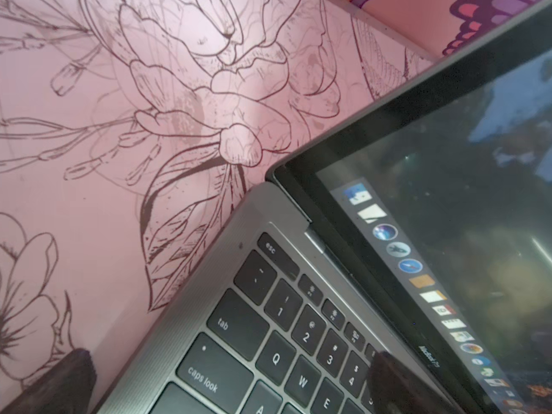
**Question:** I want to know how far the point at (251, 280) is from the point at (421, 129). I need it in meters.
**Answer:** About 0.079 m.

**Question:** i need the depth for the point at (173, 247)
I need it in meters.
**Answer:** About 0.106 m.

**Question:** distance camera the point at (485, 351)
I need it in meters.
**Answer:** About 0.163 m.

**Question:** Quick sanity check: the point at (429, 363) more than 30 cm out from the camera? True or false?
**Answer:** False.

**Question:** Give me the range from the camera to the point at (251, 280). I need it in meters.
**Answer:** About 0.119 m.

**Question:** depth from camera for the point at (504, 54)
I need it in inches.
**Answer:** About 3.3 in.

